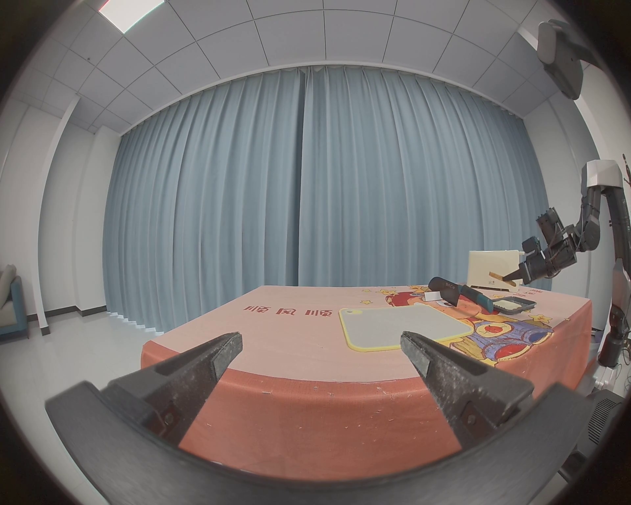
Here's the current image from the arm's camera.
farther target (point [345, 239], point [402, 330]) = point [345, 239]
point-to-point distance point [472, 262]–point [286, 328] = 0.8 m
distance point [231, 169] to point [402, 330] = 1.6 m
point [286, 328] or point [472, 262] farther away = point [472, 262]
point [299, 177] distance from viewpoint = 1.2 m
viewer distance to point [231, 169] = 1.3 m
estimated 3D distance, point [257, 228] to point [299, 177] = 0.5 m
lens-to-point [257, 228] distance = 1.3 m
